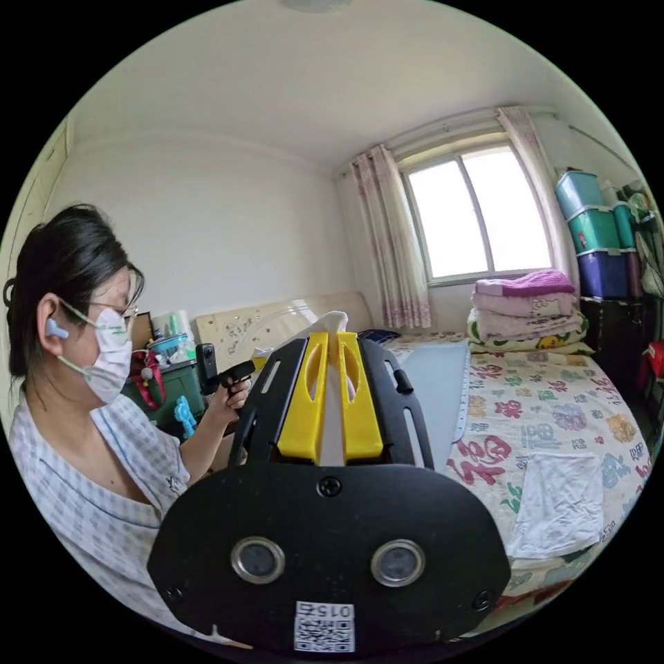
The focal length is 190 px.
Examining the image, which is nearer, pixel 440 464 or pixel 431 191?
pixel 440 464

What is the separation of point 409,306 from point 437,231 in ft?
3.536

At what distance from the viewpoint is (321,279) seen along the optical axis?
2446 mm

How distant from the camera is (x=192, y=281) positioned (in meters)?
1.423

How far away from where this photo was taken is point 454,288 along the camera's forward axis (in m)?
1.997

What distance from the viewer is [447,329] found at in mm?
2162

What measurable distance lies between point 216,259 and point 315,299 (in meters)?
1.192

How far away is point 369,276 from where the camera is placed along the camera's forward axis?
272.6cm

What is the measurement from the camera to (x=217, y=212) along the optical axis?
151.7 centimetres

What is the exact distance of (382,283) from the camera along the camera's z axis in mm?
2557

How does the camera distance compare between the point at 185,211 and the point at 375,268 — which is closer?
the point at 185,211

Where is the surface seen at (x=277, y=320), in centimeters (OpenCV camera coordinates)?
(-55.1, -16.6, 189.6)

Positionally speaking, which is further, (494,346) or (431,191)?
(431,191)

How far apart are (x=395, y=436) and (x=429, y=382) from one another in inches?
50.02

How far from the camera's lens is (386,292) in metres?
2.520

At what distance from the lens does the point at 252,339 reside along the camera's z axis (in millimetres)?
1680

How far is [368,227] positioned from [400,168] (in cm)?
103.9

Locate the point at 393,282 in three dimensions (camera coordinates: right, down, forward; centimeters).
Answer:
(78.0, -70.3, 238.4)

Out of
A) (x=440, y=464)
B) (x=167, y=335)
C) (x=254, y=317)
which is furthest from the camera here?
(x=254, y=317)

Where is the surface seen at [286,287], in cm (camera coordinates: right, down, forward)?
(-51.3, -55.4, 209.3)

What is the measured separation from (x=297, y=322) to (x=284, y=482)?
2.031m

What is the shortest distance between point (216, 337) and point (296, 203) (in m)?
1.914

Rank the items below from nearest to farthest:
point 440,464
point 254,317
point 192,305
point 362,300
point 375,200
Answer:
point 440,464, point 192,305, point 254,317, point 375,200, point 362,300
